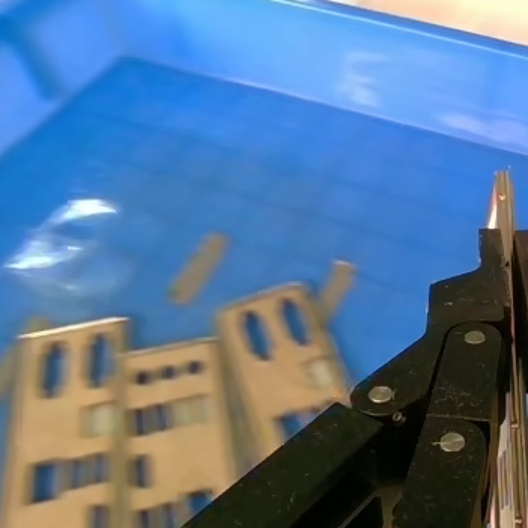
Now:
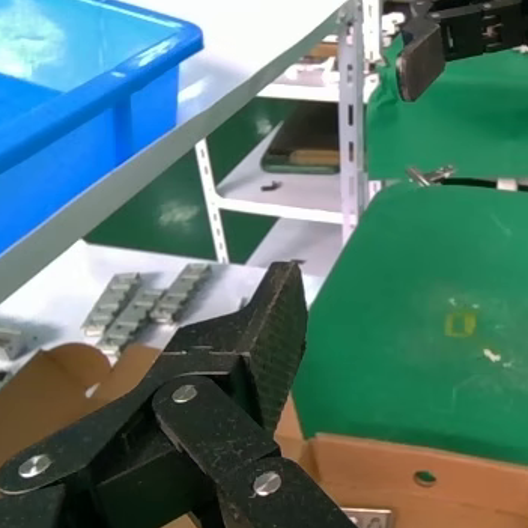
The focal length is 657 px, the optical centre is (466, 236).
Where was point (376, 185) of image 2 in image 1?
out of view
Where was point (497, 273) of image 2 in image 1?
out of view
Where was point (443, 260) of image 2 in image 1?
out of view
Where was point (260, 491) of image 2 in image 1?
on the gripper
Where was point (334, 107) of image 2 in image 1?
out of view
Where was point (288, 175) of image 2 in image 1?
hidden
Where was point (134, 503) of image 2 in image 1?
on the gripper
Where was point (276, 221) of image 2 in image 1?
hidden
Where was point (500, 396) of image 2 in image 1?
out of view
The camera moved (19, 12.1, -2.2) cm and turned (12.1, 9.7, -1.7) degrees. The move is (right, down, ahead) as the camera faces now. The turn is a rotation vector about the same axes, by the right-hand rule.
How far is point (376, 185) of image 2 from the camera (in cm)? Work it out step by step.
In image 1: out of view, so can't triangulate
Depth by eye ≈ 144.5 cm
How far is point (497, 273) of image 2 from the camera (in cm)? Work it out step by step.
In image 1: out of view, so can't triangulate
Depth by eye ≈ 76.1 cm
